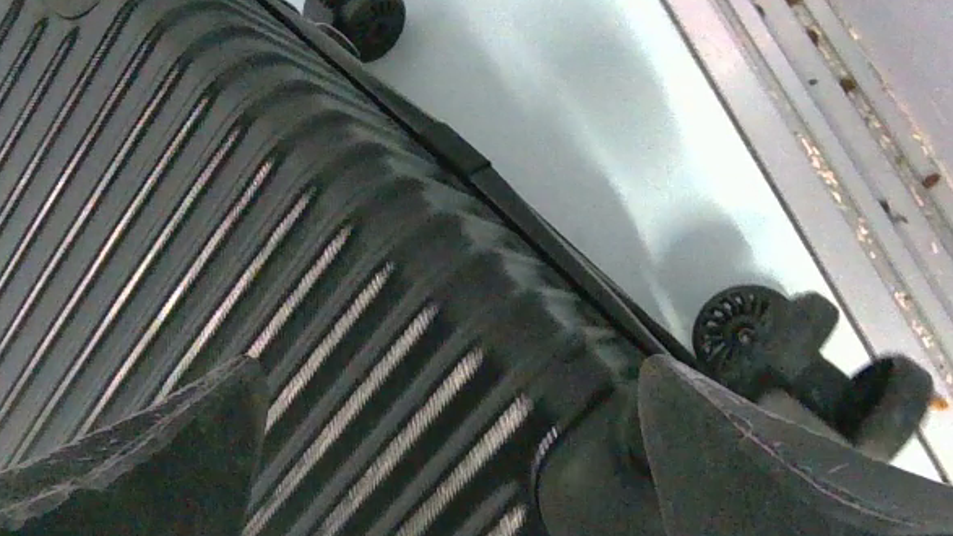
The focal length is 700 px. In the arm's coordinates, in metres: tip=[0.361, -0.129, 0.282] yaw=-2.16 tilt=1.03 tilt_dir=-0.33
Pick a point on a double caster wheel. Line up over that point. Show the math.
Double caster wheel: pixel (353, 5)
Spot straight below the gripper: (537, 360)
Offset right in the image ≈ -0.171 m
Offset up in the image ≈ 0.225 m
Image right, in the arm's axes = (cos(yaw), sin(yaw)) = (cos(-2.16), sin(-2.16)) = (-0.556, -0.831)
Image up, in the arm's axes = (-sin(yaw), cos(yaw)) = (0.831, -0.556)
Move = offset right × image right + offset up × image up = -0.171 × (-0.556, -0.831) + 0.225 × (0.831, -0.556) = (0.282, 0.017) m
New position = tip + move = (0.361, -0.129) + (0.282, 0.017) = (0.643, -0.112) m
Length of the move = √(0.282² + 0.017²) = 0.283 m
Already lined up (within 0.02 m)? 0.283 ≥ 0.02, so no
